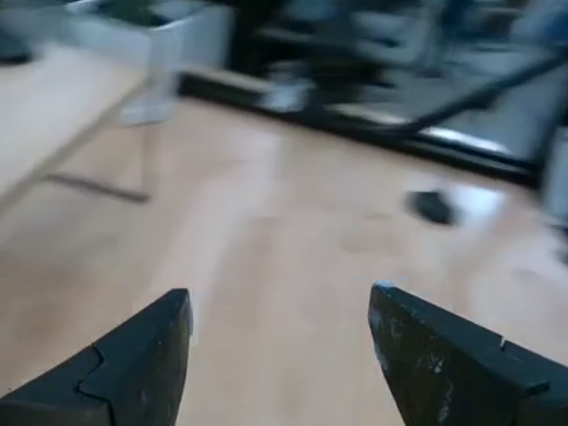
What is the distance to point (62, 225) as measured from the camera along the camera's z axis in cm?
40.9

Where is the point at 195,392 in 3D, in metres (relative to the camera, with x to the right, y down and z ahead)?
(-0.063, 0.126, 0.306)

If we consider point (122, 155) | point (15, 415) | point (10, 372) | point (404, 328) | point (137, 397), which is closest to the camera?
point (15, 415)

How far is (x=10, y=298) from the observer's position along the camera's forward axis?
0.326 meters

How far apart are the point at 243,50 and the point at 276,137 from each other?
0.466 meters

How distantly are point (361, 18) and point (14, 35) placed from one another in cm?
50.2

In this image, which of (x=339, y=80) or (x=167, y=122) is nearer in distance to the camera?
(x=167, y=122)

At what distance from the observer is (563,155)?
717mm

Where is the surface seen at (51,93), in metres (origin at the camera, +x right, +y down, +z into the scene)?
(-0.165, -0.085, 0.302)

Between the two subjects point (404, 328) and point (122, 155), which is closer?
point (404, 328)

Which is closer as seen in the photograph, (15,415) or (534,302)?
(15,415)

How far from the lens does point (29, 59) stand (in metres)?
0.335

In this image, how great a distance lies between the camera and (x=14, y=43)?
1.081 feet

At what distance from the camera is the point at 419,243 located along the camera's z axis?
543mm

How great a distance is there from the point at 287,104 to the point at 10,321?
1.862 ft

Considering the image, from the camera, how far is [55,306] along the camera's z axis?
0.332m

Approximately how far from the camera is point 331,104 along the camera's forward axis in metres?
0.763

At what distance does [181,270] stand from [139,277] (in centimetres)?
3.8

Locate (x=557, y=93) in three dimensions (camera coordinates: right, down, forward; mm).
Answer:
(408, -180, 720)

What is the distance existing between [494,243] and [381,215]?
144 millimetres

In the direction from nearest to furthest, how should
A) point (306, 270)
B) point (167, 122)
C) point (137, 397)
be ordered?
point (137, 397)
point (306, 270)
point (167, 122)

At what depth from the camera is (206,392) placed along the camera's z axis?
12.13 inches

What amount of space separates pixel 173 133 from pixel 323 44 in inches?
10.68
